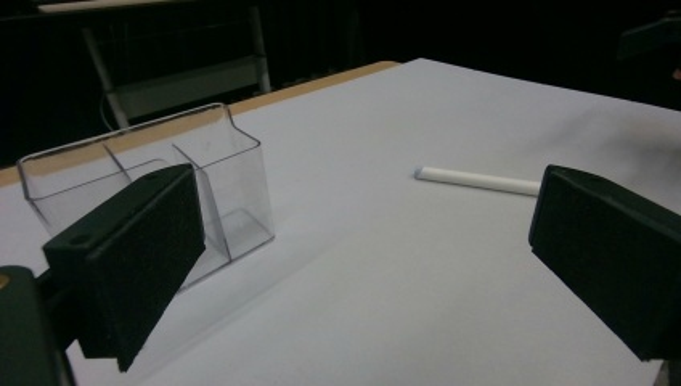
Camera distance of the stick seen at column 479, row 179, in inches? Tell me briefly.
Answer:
The depth is 13.4 inches.
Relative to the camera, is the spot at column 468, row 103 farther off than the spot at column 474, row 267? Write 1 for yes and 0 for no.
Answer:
1
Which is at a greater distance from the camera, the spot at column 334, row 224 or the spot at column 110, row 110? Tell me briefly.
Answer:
The spot at column 110, row 110 is further away.
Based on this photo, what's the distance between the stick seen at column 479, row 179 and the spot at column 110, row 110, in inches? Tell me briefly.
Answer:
It's about 71.3 inches.
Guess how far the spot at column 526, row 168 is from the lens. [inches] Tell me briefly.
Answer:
Roughly 14.7 inches.
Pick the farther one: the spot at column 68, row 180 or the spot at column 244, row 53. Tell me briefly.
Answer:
The spot at column 244, row 53 lies farther out.
